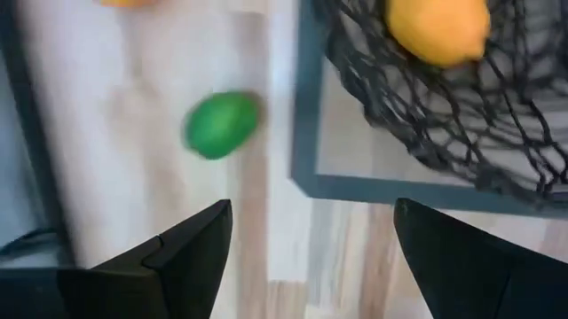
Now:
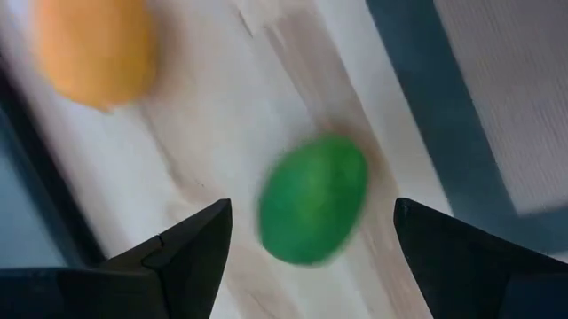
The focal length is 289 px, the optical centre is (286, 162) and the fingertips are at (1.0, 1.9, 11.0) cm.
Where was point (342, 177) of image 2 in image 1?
[241, 121]
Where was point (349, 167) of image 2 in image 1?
[247, 117]
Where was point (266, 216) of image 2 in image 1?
[193, 123]
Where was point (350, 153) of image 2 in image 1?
[250, 109]
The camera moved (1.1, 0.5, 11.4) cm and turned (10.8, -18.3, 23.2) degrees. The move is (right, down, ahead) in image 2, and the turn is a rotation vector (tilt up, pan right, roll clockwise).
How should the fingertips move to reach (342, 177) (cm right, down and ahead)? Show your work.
Same point in image 1: (241, 121)
Lens distortion: small, but the shift is too small to rely on once the turn is undone
Estimated depth ≈ 12.2 cm
Right of the camera = (x − centre x) × depth / focal length = (342 − 286) × 12.2 / 289 = 2.4 cm
Down from the camera = (y − centre y) × depth / focal length = (177 − 162) × 12.2 / 289 = 0.6 cm
From the fingertips = (right, down, depth) − fingertips = (2.4, 0.6, 12.2) − (1.0, 1.9, 11.0) = (1.4, -1.3, 1.2) cm
Between the fingers? no
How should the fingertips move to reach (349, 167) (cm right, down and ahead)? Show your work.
Same point in image 1: (247, 117)
Lens distortion: small, but the shift is too small to rely on once the turn is undone
Estimated depth ≈ 12.5 cm
Right of the camera = (x − centre x) × depth / focal length = (349 − 286) × 12.5 / 289 = 2.7 cm
Down from the camera = (y − centre y) × depth / focal length = (167 − 162) × 12.5 / 289 = 0.2 cm
From the fingertips = (right, down, depth) − fingertips = (2.7, 0.2, 12.5) − (1.0, 1.9, 11.0) = (1.7, -1.7, 1.5) cm
Between the fingers? no
